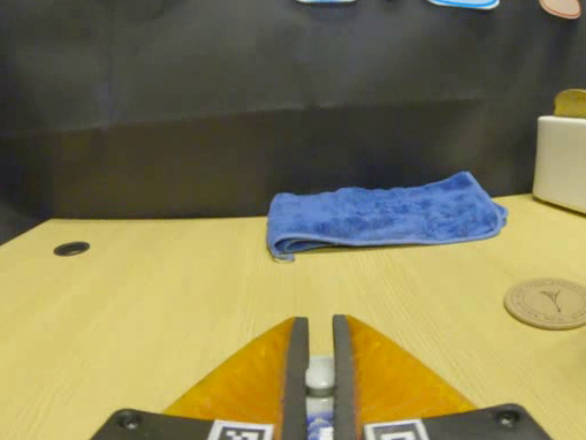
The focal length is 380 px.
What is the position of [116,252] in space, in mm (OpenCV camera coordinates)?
(-248, 61, 475)

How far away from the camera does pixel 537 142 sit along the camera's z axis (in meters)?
0.545

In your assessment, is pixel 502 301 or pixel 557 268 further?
pixel 557 268

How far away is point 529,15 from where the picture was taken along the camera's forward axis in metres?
0.495

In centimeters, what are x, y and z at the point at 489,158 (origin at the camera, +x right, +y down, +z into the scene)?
(35.8, -11.5, 58.5)

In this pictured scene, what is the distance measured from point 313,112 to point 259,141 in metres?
0.100

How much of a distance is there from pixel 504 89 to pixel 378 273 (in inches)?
18.27

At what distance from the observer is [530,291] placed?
0.294 metres

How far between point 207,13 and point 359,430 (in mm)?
611

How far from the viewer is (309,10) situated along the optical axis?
490 mm

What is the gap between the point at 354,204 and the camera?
1.796ft

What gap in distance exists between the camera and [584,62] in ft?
1.732

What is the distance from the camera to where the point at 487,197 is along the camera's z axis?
20.65 inches

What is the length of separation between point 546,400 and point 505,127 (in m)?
0.567

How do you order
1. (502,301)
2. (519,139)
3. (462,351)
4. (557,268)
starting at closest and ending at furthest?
(462,351) → (502,301) → (557,268) → (519,139)

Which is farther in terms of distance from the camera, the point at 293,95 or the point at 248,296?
the point at 293,95

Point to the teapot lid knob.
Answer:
[320,376]

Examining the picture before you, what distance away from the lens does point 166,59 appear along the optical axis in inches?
19.76
